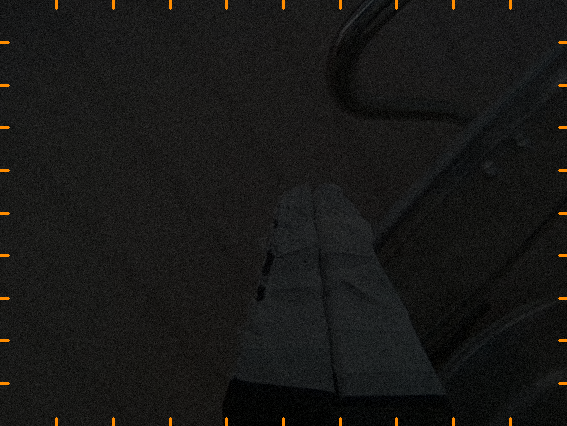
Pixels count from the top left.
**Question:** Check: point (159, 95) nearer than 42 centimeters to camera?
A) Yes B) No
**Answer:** A

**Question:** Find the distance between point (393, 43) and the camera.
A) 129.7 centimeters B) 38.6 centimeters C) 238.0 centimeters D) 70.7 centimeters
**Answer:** B

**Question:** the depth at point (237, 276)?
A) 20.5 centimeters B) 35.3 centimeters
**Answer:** B

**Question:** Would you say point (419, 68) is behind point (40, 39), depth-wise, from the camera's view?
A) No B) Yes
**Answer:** B

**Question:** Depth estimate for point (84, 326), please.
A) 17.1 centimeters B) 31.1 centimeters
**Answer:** B

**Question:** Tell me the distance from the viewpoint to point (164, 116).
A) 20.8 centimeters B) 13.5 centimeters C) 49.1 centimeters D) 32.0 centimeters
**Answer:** D

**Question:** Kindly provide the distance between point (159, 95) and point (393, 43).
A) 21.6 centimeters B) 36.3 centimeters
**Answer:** A

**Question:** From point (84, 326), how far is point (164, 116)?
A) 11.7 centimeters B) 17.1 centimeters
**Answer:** B

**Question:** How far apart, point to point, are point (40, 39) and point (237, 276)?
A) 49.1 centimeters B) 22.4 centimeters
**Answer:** B

